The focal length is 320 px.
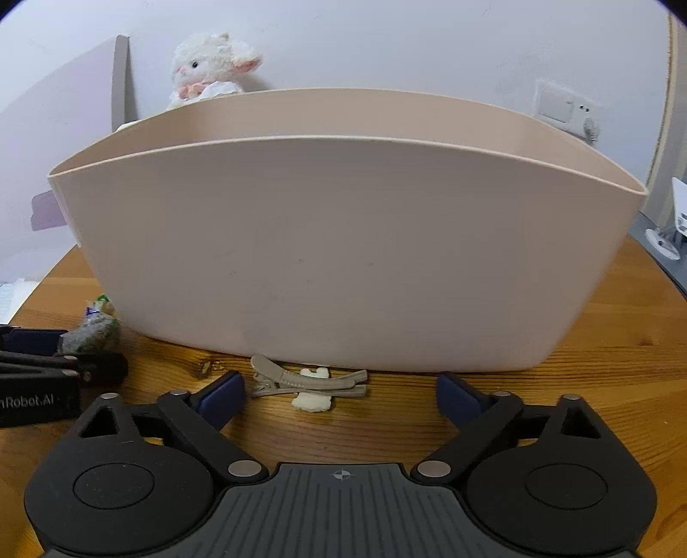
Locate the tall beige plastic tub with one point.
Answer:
(344, 258)

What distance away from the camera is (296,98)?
0.240m

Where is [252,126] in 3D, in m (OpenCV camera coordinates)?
(-0.080, -0.161, 0.256)

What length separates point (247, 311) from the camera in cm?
13.3

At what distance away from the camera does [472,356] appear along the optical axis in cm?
14.3

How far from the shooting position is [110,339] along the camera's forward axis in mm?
165

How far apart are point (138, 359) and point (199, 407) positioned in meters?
0.112

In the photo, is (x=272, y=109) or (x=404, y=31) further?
(x=404, y=31)

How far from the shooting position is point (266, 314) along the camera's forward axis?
0.434 ft

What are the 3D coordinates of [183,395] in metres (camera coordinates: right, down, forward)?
(-0.050, 0.030, 0.091)

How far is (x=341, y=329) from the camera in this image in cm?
13.4

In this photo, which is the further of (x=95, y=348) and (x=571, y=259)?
(x=95, y=348)

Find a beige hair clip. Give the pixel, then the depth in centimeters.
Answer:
(309, 382), 15.2 centimeters

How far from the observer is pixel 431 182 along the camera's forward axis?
0.082 meters

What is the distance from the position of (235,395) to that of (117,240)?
0.083 metres

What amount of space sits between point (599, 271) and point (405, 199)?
92mm

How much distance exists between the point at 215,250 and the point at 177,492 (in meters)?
0.084

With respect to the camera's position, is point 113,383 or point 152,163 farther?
point 113,383

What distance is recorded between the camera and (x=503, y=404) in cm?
8.3
